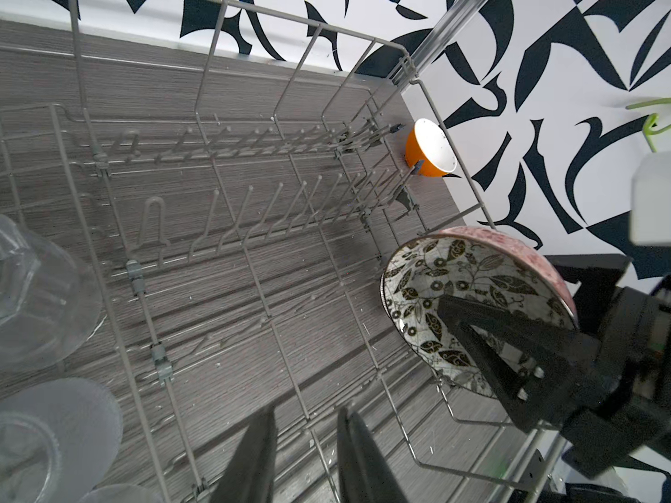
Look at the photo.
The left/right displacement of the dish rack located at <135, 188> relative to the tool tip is 18 centimetres left.
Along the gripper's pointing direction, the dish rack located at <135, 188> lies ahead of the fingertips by 26 centimetres.
